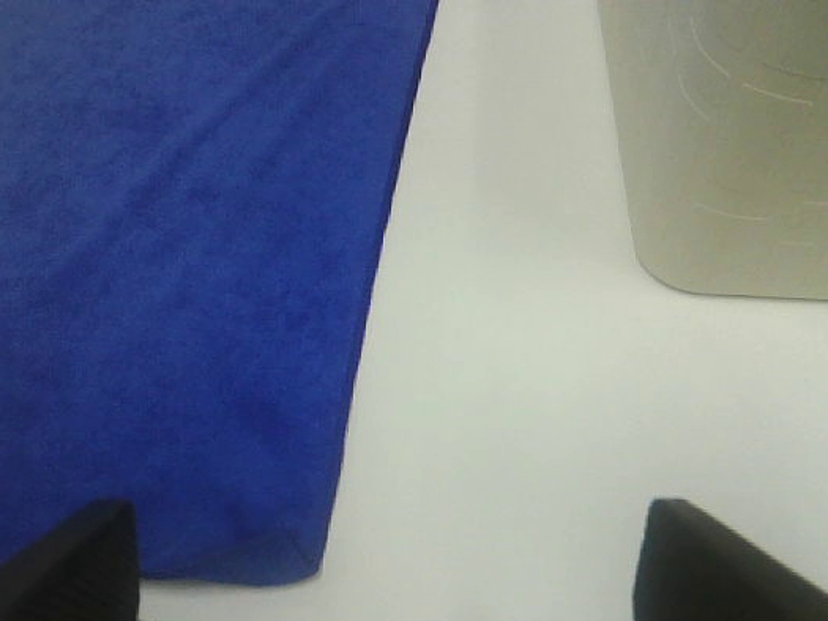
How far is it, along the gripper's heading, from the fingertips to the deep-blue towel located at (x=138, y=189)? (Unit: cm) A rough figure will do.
36 cm ahead.
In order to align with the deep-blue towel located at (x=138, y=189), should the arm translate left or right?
I'd say left.
